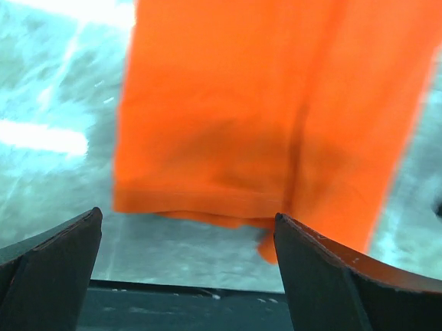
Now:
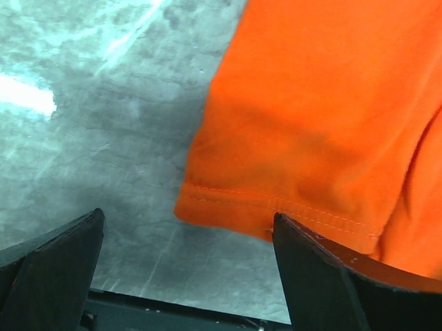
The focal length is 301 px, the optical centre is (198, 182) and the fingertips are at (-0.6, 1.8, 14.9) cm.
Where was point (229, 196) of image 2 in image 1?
[154, 189]
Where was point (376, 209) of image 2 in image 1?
[272, 181]
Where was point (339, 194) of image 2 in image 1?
[239, 174]
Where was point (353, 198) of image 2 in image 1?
[251, 175]
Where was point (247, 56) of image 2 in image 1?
[140, 84]
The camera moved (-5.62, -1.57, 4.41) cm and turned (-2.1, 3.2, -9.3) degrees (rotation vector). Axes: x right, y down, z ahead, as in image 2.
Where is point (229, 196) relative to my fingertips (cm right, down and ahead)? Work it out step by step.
In image 1: (154, 189)
Lens distortion: small
Corrected for the turn = (154, 189) rotated by (2.1, -3.2, 9.3) degrees = (137, 169)
Disparity in x = 137 − 229 = -92 px
Pixels from centre = 137 − 198 = -61 px
Depth = (focal length × move right − pixels from centre × move ahead) / disparity = (301 × (-5.62) − (-61) × 4.41) / (-92) = (-1691.62 − (-269.01)) / (-92) = -1422.61 / (-92) = 15.5 cm
Right of the camera = (x − centre x) × depth / focal length = (229 − 198) × 15.5 / 301 = 1.6 cm
Down from the camera = (y − centre y) × depth / focal length = (196 − 182) × 15.5 / 301 = 0.7 cm
Offset = (right, down, depth) − fingertips = (1.6, 0.7, 15.5) − (-0.6, 1.8, 14.9) = (2.2, -1.1, 0.6) cm
Would closing now pinch that exact spot? maybe
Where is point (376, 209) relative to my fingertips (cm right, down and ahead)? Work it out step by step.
In image 1: (272, 181)
Lens distortion: small
Corrected for the turn = (272, 181) rotated by (2.1, -3.2, 9.3) degrees = (255, 181)
Disparity in x = 255 − 376 = -121 px
Pixels from centre = 255 − 198 = 57 px
Depth = (focal length × move right − pixels from centre × move ahead) / disparity = (301 × (-5.62) − 57 × 4.41) / (-121) = (-1691.62 − 251.37) / (-121) = -1942.99 / (-121) = 16.1 cm
Right of the camera = (x − centre x) × depth / focal length = (376 − 198) × 16.1 / 301 = 9.5 cm
Down from the camera = (y − centre y) × depth / focal length = (209 − 182) × 16.1 / 301 = 1.4 cm
Offset = (right, down, depth) − fingertips = (9.5, 1.4, 16.1) − (-0.6, 1.8, 14.9) = (10.1, -0.4, 1.2) cm
Would closing now pinch that exact spot? no
